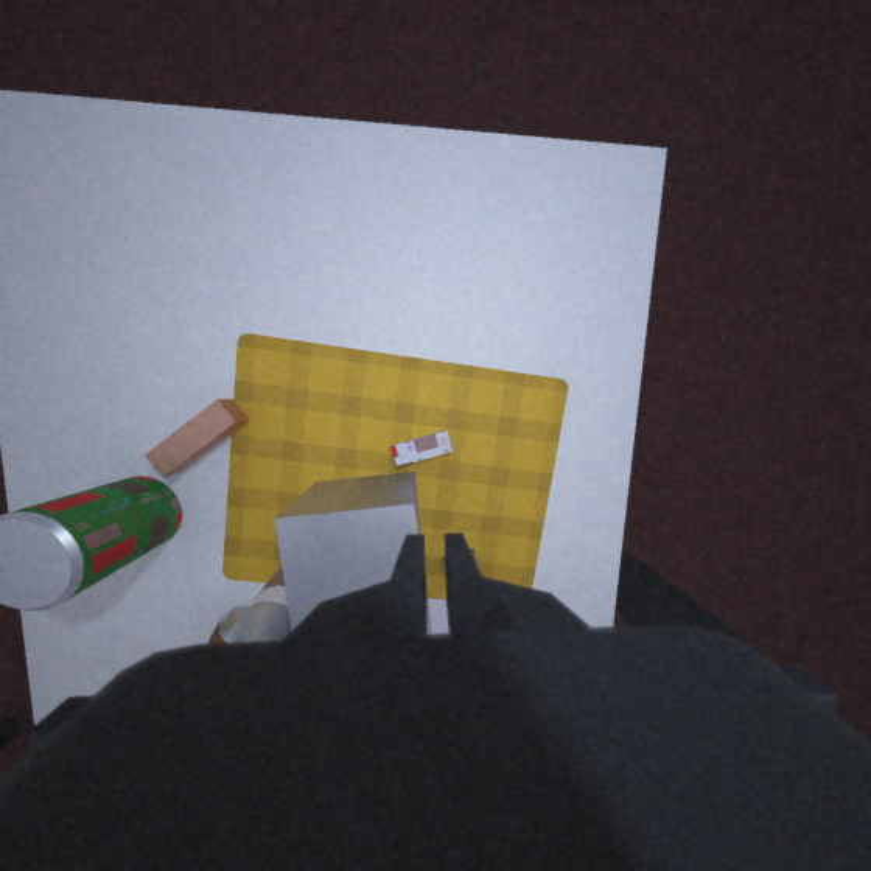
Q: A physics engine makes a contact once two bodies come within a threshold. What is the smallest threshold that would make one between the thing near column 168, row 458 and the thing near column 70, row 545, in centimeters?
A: 2.0
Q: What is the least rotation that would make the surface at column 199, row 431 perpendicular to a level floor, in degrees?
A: 90
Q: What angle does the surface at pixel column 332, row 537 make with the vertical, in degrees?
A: 90
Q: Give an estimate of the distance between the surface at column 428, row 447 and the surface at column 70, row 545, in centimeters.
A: 27.7
